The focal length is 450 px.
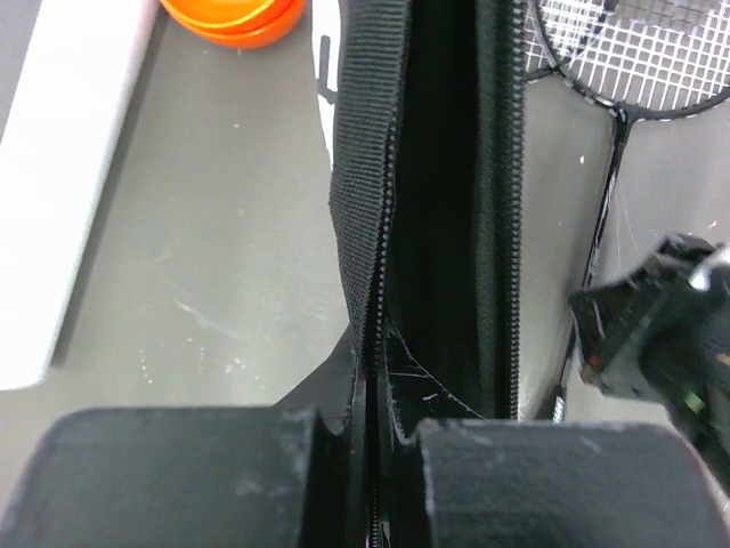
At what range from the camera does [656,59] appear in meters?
0.33

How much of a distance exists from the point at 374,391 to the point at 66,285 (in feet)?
1.16

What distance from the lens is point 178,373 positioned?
0.37m

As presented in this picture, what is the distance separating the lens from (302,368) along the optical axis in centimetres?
36.1

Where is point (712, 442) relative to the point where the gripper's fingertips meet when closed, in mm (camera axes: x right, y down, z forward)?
(145, 53, 39)

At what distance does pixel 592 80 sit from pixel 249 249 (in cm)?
29.6

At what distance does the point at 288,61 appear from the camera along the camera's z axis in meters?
0.35

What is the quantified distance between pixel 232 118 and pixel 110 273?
163mm

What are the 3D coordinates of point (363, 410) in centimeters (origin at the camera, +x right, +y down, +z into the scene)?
(-0.1, 2.5, 8.1)

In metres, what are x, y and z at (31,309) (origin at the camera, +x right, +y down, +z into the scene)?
(-0.252, 0.026, 0.327)

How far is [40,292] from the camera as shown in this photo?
33.3cm

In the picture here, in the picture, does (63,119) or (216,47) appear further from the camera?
(216,47)

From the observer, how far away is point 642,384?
9.83 inches

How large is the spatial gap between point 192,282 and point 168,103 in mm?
146

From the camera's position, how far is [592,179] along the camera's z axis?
0.34 m

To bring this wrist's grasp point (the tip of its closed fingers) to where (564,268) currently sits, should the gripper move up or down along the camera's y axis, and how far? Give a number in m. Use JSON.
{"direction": "up", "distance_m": 0.024}

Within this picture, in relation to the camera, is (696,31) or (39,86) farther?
(696,31)

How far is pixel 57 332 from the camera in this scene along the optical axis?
352mm

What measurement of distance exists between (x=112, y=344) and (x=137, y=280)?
0.06 meters

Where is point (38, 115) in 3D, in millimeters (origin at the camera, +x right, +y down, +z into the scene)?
(-232, -111, 307)

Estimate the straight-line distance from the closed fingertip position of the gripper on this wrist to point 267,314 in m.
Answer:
0.23

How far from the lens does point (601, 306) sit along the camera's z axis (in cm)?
29.7

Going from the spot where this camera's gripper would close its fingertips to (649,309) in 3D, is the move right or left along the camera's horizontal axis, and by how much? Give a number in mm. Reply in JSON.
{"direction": "right", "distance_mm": 140}

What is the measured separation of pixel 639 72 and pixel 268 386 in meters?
0.38

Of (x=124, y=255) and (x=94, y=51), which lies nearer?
(x=94, y=51)
